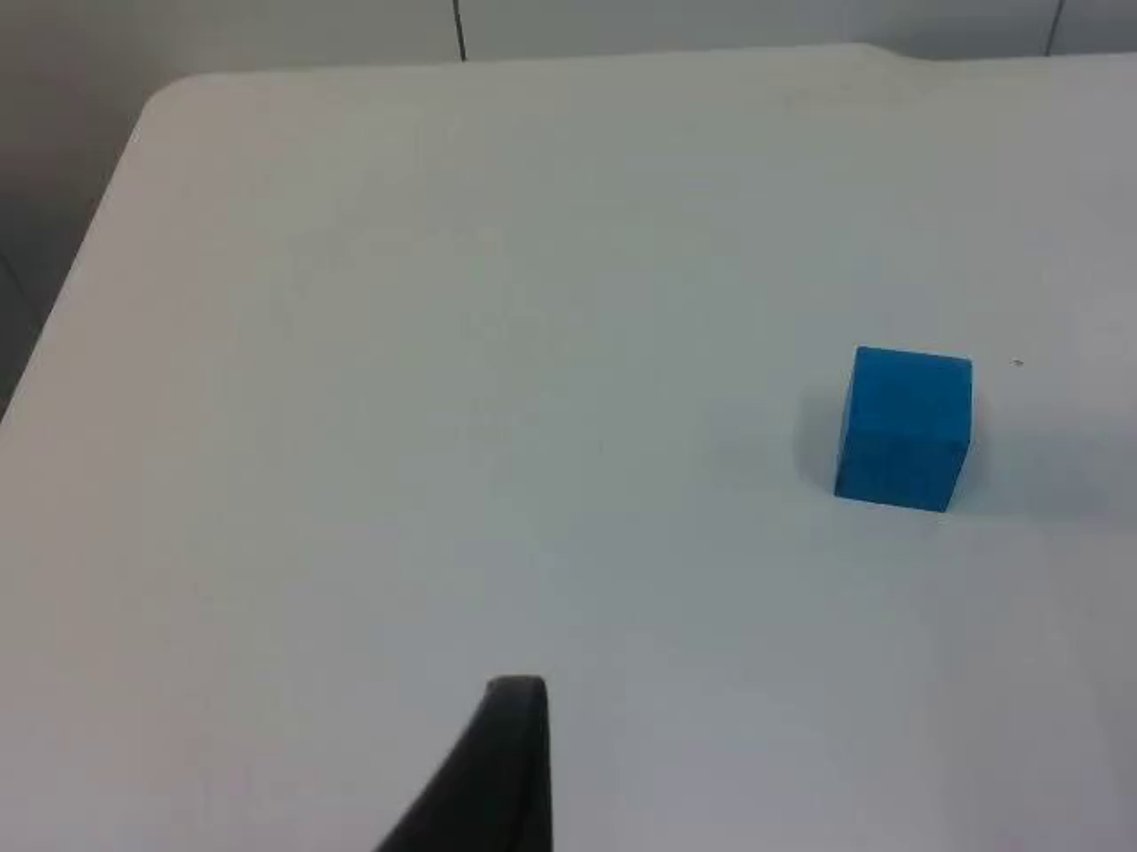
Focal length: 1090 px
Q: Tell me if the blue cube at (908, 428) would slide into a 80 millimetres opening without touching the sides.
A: yes
